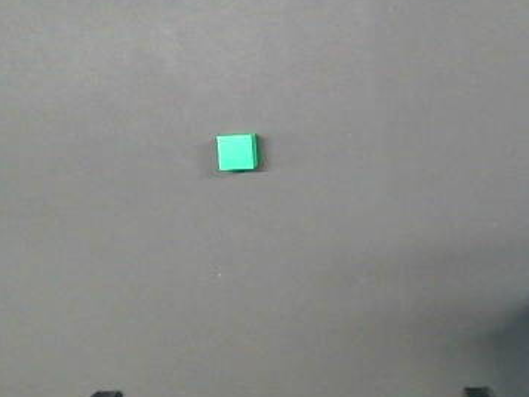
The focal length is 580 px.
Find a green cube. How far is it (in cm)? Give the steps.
Pixel: (240, 145)
Edges: (217, 153), (257, 150)
Span in the image = sqrt((257 - 217)**2 + (153 - 150)**2) = 40 px
Real span ~ 4.1 cm
Distance from the camera = focal length * real span / span in the image = 580 * 4.1 / 40 = 59.5 cm
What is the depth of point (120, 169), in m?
0.624
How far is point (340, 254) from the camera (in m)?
0.640
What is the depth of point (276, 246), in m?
0.639
